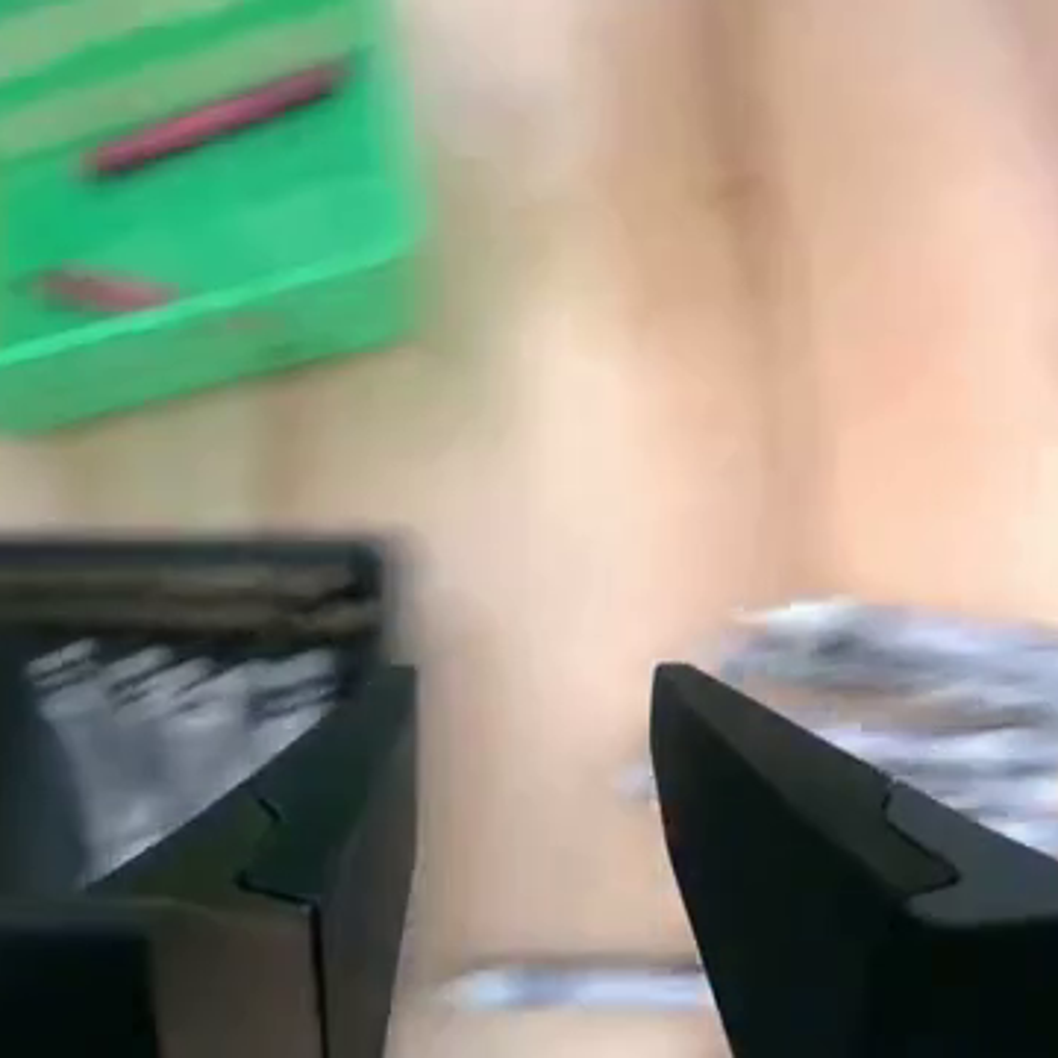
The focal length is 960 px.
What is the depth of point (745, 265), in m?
0.238
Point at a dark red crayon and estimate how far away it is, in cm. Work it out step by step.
Position in the image: (289, 92)
Edges: (87, 167), (341, 74)
Size in the image = √((341 - 87)² + (167 - 74)²) = 270 px
Real size ≈ 8.0 cm
Distance from the camera = focal length × real size / size in the image = 960 × 8.0 / 270 = 28.4 cm
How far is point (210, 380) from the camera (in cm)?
24.9
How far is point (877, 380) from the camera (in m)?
0.224
